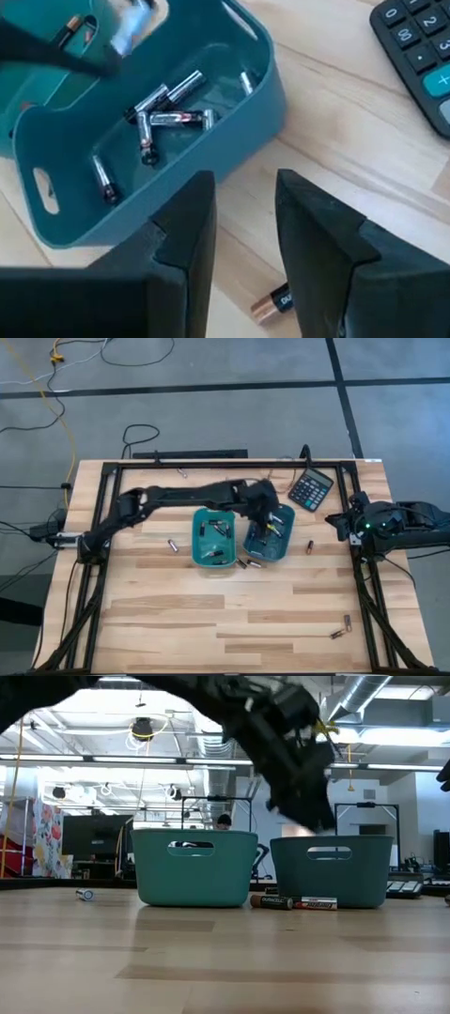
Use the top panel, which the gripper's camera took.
hand-frame displacement to the trays @ 200,11 - Left 1.4 cm, then up 2.6 cm, then forward 24.5 cm
